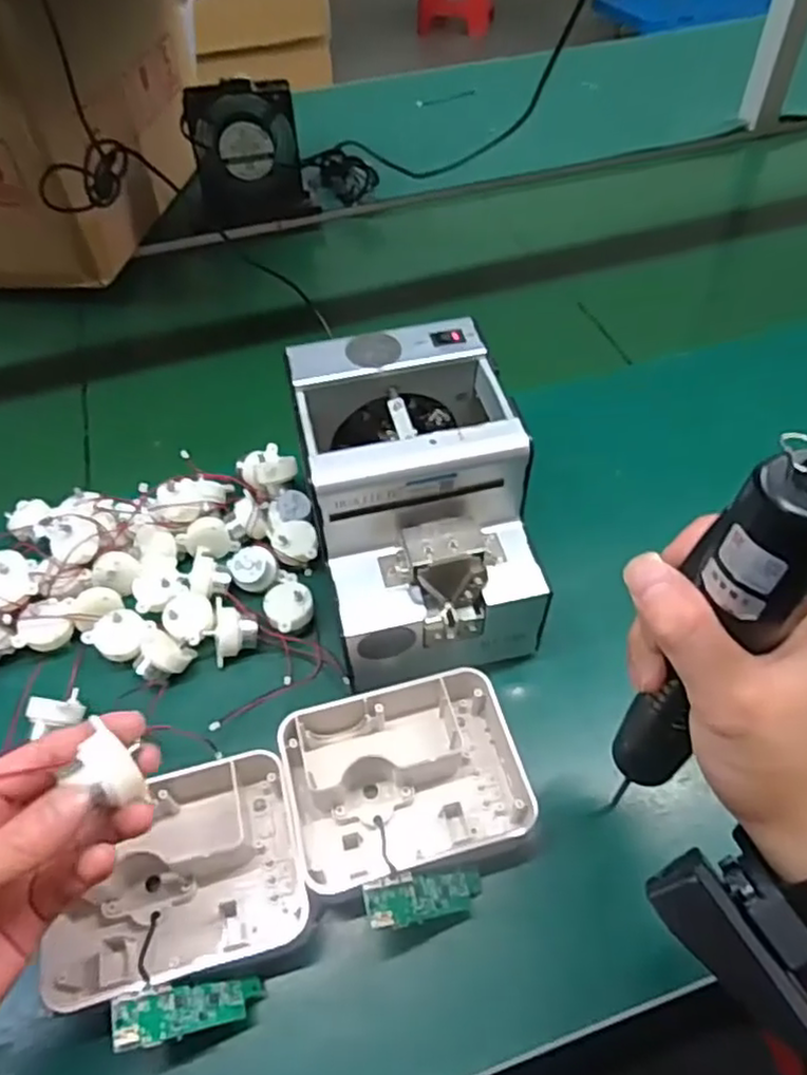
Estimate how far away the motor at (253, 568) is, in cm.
49.7
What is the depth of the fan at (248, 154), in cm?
81.6
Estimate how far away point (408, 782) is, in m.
0.381
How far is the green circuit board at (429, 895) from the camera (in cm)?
36.3
